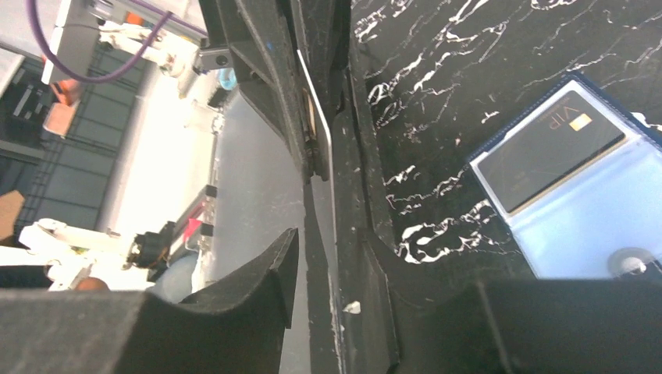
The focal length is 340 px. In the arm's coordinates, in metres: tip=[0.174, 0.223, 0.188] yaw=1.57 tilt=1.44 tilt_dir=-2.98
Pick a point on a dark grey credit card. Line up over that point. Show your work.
Dark grey credit card: pixel (568, 135)
Going straight down, the gripper lands at: (504, 286)
Offset right in the image ≈ 0.077 m
Offset up in the image ≈ 0.087 m
Image right, in the arm's axes = (cos(yaw), sin(yaw)) = (cos(1.57), sin(1.57)) = (0.001, 1.000)
Image up, in the arm's axes = (-sin(yaw), cos(yaw)) = (-1.000, 0.001)
Move = offset right · image right + offset up · image up = 0.077 · (0.001, 1.000) + 0.087 · (-1.000, 0.001) = (-0.087, 0.077) m
Target = tip + move = (0.174, 0.223) + (-0.087, 0.077) = (0.087, 0.300) m
Distance to move = √((-0.087)² + 0.077²) = 0.116 m
Lined up already (within 0.02 m)? 0.116 ≥ 0.02, so no
